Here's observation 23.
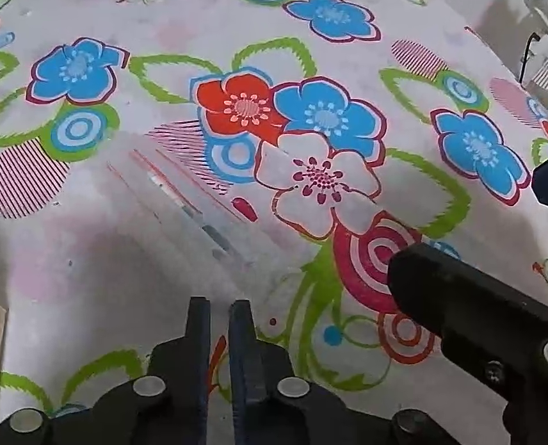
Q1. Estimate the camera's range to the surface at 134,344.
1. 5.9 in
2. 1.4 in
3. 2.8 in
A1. 1

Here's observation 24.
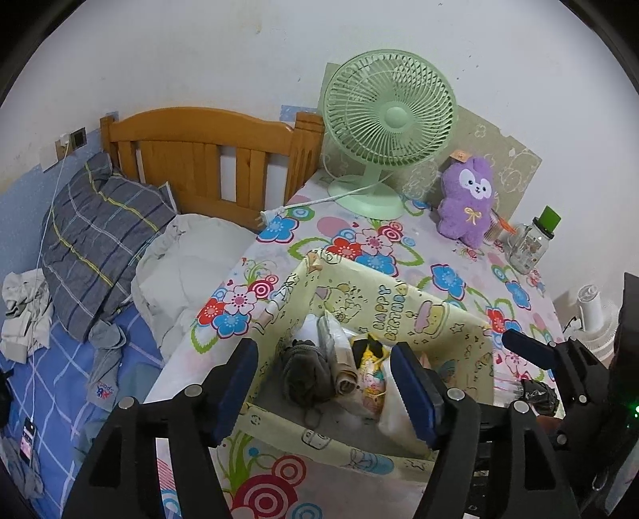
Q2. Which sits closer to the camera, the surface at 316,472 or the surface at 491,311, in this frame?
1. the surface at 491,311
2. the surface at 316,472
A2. 2

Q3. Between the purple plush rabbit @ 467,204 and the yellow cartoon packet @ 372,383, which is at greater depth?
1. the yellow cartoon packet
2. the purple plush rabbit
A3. 2

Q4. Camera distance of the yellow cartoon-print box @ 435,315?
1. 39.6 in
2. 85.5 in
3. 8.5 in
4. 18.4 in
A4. 3

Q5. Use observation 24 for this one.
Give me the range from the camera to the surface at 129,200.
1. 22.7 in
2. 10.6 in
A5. 1

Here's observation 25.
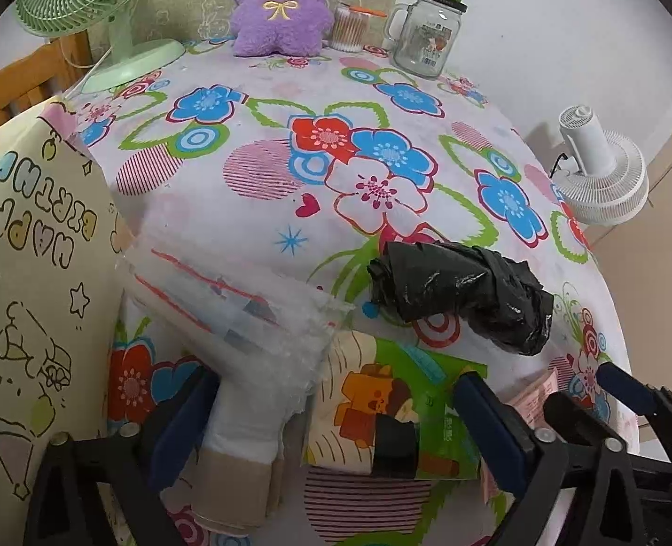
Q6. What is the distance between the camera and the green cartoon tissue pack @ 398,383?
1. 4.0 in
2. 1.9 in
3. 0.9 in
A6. 1

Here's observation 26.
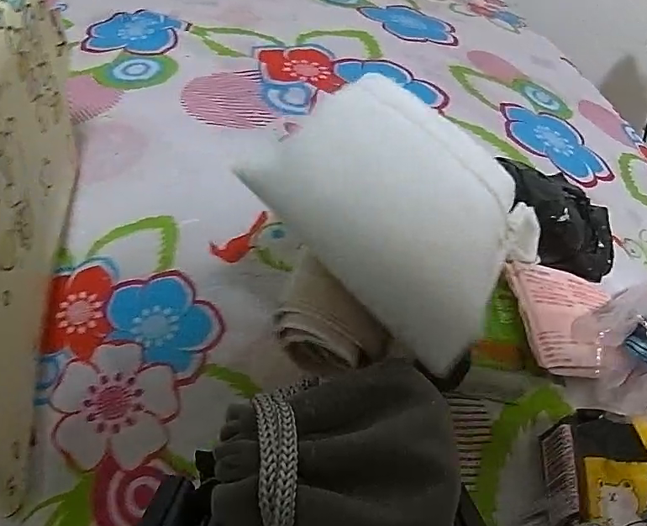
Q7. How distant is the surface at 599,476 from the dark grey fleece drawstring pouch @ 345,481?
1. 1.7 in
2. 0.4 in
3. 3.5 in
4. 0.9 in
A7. 3

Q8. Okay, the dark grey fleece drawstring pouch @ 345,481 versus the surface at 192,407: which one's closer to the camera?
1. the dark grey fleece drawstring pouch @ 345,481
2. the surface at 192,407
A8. 1

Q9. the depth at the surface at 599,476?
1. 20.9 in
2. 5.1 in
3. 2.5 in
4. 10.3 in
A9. 2

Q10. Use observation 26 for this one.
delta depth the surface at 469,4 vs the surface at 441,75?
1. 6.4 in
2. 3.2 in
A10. 1

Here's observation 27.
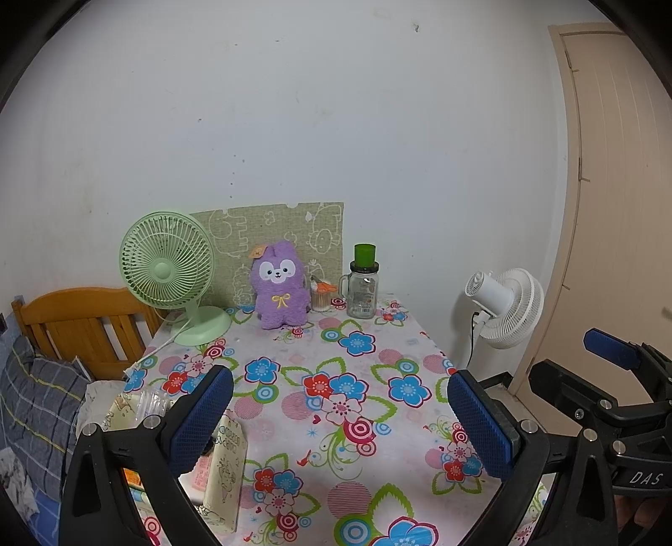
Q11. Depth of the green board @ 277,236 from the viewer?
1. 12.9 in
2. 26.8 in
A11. 2

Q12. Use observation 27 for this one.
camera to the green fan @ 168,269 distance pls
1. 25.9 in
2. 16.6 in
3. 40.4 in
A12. 2

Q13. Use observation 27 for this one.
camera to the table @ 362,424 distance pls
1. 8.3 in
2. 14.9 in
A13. 2

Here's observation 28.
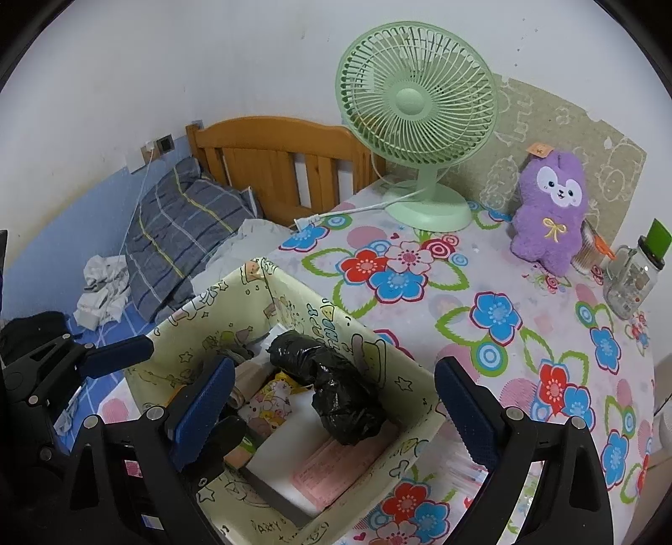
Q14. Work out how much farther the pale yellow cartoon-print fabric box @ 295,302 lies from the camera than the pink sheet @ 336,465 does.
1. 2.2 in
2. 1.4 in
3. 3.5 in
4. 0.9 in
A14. 1

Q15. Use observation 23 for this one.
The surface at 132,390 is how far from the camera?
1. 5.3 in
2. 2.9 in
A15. 2

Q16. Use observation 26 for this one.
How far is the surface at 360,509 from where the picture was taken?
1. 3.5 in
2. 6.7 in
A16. 1

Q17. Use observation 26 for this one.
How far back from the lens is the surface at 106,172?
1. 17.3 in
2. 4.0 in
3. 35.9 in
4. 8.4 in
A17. 4

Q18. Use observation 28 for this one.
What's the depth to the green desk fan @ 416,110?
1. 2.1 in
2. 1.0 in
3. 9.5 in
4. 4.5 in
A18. 3

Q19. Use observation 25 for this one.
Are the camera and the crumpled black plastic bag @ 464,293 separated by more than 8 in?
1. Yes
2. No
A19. 2

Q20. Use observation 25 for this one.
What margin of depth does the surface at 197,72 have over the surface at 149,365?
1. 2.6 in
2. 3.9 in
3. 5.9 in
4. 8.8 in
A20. 3

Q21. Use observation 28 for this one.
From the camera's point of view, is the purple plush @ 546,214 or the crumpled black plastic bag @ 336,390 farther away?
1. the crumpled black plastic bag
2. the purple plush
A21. 2

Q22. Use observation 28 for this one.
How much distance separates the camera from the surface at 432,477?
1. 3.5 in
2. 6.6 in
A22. 2

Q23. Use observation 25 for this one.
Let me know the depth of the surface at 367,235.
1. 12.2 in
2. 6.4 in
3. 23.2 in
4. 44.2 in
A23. 2

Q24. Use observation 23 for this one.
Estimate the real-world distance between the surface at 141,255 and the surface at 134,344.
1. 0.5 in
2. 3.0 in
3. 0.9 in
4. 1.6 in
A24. 4

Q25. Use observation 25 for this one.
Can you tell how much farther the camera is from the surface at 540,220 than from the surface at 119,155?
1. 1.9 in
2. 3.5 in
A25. 1

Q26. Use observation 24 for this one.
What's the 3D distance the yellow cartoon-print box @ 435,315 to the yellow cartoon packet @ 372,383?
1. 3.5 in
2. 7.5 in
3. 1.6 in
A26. 1

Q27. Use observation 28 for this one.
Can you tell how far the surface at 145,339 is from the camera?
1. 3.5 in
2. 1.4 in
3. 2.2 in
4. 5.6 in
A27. 4

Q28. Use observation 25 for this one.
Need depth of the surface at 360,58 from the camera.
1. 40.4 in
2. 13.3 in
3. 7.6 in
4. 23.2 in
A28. 2

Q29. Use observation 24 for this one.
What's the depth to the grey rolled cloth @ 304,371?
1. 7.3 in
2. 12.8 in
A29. 1

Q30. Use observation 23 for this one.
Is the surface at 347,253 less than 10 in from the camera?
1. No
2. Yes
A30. 2

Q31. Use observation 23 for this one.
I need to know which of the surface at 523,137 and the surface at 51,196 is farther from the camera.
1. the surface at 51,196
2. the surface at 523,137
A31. 2

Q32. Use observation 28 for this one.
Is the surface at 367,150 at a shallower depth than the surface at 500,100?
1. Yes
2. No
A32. 2

